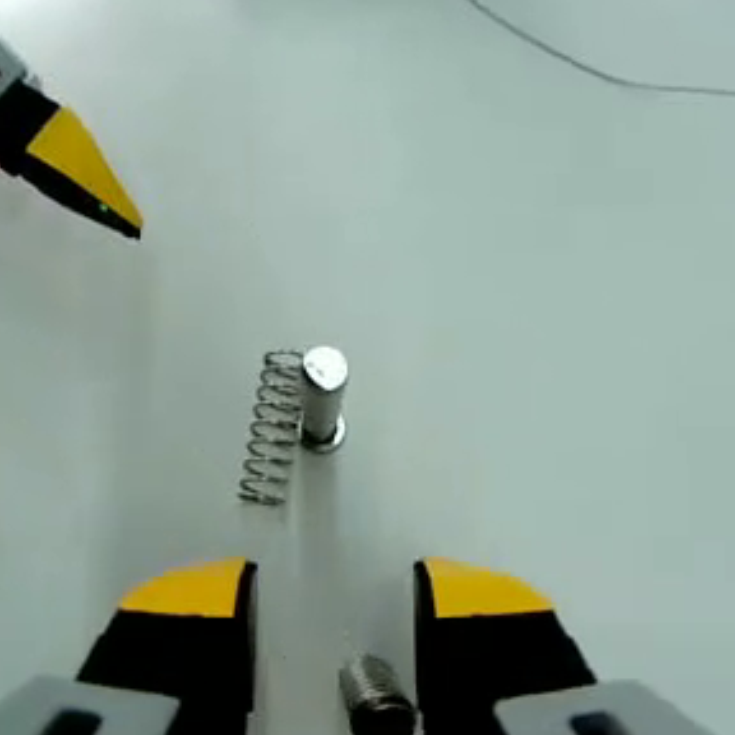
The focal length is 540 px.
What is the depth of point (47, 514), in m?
0.159
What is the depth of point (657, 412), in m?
0.186
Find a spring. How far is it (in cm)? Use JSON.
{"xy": [279, 407], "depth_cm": 18.2}
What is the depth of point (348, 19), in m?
0.293
